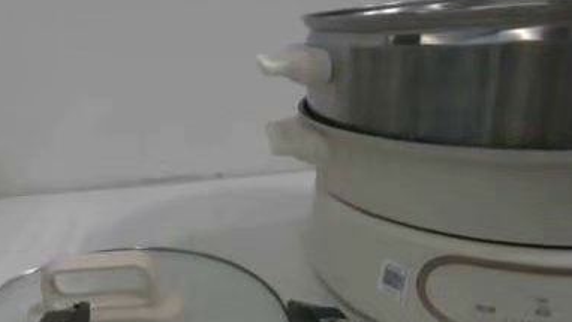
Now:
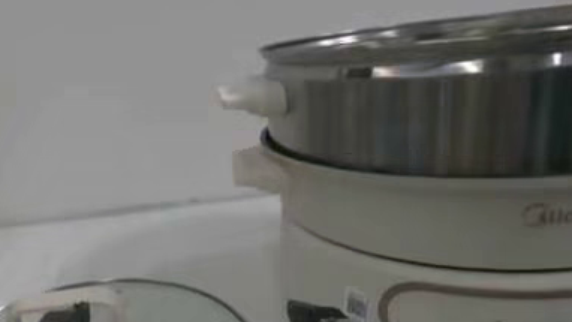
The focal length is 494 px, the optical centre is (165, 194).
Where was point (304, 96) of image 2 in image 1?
[349, 63]
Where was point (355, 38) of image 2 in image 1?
[401, 9]
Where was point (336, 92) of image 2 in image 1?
[382, 59]
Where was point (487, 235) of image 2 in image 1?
[536, 210]
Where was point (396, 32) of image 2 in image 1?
[443, 5]
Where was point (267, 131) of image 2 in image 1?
[305, 101]
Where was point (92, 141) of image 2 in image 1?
[119, 110]
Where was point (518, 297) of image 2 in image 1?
[565, 274]
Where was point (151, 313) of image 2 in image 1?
[179, 281]
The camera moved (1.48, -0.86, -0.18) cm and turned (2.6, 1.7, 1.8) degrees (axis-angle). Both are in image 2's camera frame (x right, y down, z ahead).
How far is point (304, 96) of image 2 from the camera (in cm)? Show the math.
Match in image 1: (349, 63)
Lens distortion: small
Without the rotation = (349, 63) rotated by (-2.6, -1.7, -1.8) degrees = (327, 83)
Shift in x = 327 - 304 = 23 px
Pixels from centre = 327 - 165 = 162 px
Depth = (focal length * move right - pixels from centre * move ahead) / shift = (494 * 1.48 - 162 * (-0.18)) / 23 = (731.12 - (-29.16)) / 23 = 760.28 / 23 = 33.1 cm
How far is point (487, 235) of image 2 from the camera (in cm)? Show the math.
Match in image 1: (536, 210)
Lens distortion: too large to triangulate
Depth ≈ 27.3 cm
